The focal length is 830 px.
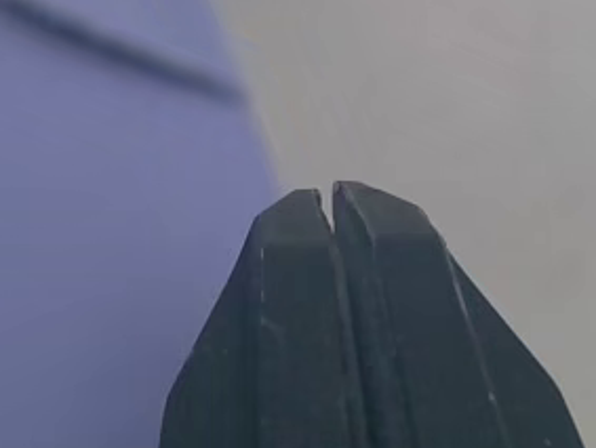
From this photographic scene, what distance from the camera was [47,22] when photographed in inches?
5.86

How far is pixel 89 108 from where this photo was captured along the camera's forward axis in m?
0.139

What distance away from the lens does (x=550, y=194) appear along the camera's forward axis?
0.159 meters

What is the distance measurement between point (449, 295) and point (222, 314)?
2.0 centimetres

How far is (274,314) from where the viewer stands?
0.069 metres

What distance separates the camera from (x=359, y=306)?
7.1 centimetres

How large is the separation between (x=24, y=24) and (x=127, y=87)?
0.025 meters

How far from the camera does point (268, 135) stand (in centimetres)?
15.3

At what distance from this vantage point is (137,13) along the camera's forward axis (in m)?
0.157

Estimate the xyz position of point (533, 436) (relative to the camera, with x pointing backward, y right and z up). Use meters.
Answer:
(-0.065, 0.018, -0.016)

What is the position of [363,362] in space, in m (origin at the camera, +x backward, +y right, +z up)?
(-0.067, 0.005, -0.011)

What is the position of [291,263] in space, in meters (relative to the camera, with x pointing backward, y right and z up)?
(-0.074, -0.001, -0.003)

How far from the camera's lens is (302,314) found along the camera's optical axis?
0.069 meters

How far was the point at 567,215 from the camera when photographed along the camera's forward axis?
0.514 feet
